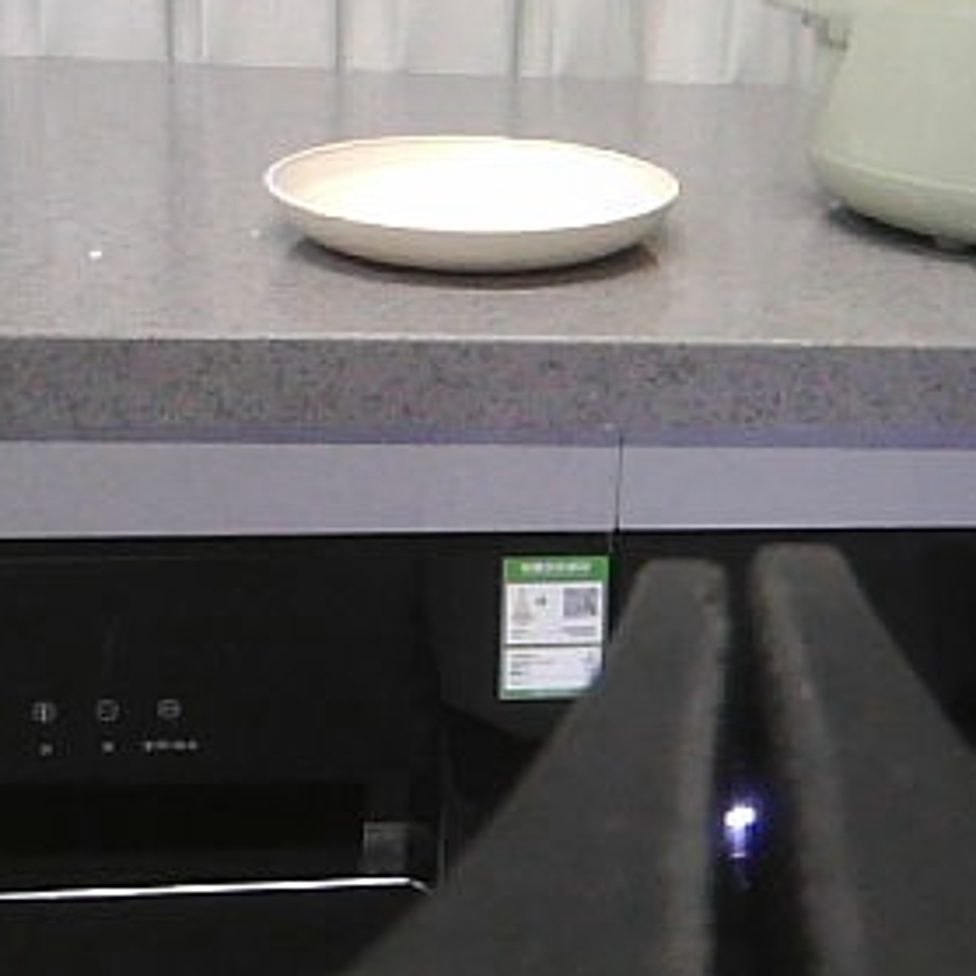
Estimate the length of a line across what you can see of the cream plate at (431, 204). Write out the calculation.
Actual span ~ 18.0 cm
Opposite edges: (281, 204), (669, 204)
Span in the image = 669 - 281 = 388 px
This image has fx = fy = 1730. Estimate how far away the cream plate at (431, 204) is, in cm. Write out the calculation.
Distance = focal length * actual span / span in the image = 1730 * 18.0 / 388 = 80.3 cm
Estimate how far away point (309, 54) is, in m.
1.27
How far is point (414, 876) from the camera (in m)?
0.76
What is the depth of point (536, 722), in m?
0.75
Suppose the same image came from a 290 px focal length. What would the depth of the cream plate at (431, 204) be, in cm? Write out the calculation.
Distance = focal length * actual span / span in the image = 290 * 18.0 / 388 = 13.5 cm
